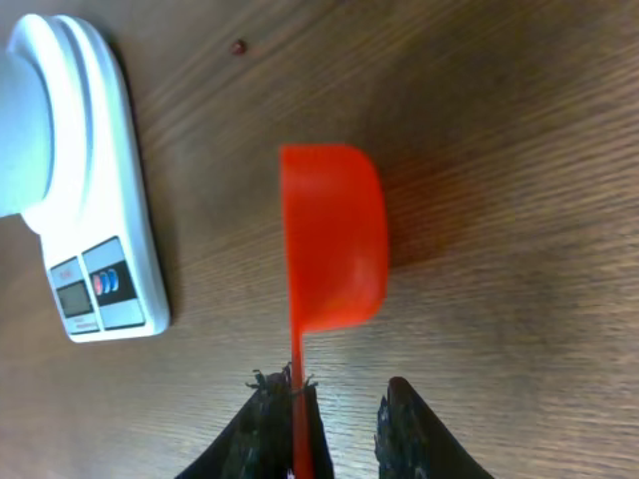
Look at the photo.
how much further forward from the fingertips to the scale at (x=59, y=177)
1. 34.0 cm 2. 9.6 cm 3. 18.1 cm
3
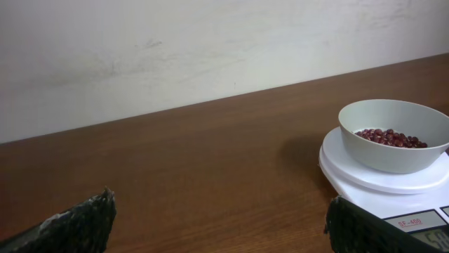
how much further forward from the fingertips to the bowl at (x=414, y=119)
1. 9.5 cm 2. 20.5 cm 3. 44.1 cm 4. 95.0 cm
2
